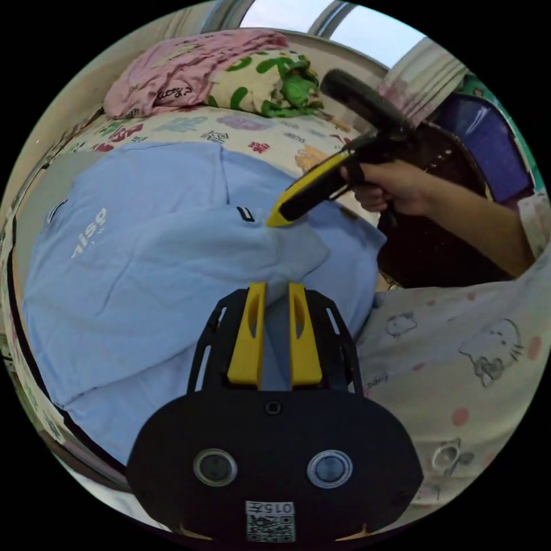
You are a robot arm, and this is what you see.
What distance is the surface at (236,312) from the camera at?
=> 94mm
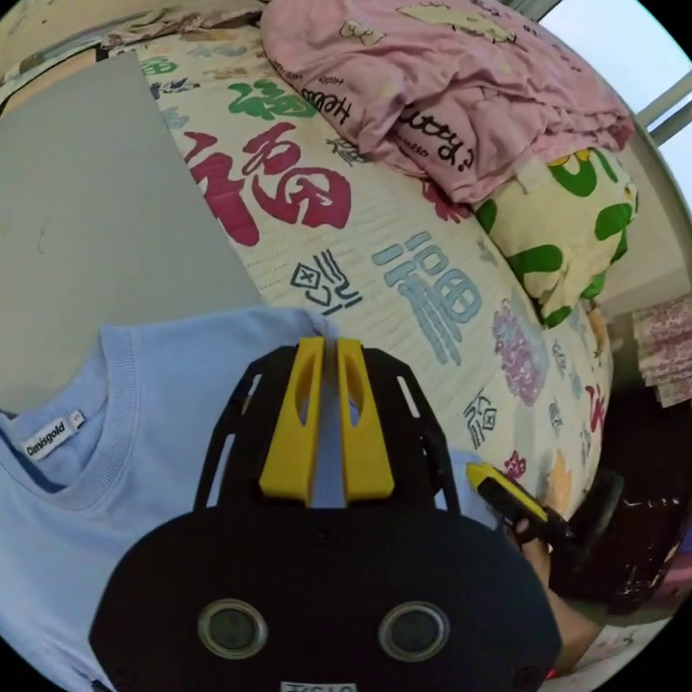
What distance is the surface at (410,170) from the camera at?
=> 359mm
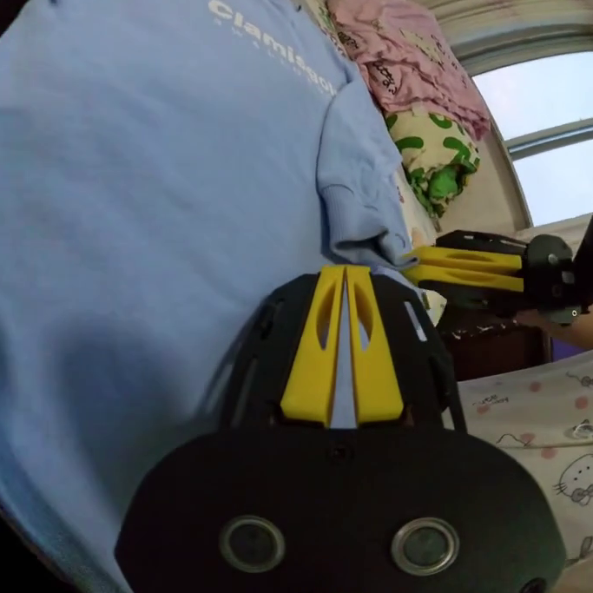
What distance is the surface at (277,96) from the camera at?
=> 190mm
